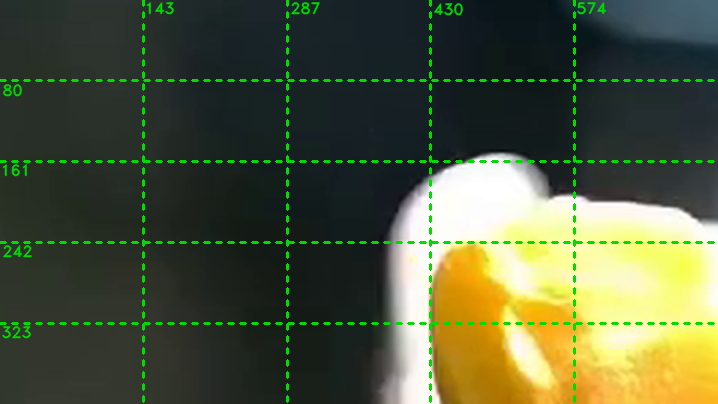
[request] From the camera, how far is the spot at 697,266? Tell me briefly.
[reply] Around 9 cm.
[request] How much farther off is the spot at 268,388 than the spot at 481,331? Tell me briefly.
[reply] Close to 15 cm.
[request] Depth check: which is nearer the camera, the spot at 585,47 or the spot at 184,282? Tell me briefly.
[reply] The spot at 184,282, it seems.
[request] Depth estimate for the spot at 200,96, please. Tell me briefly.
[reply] I'd estimate 27 cm.
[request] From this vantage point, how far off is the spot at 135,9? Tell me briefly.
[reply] It's about 29 cm away.
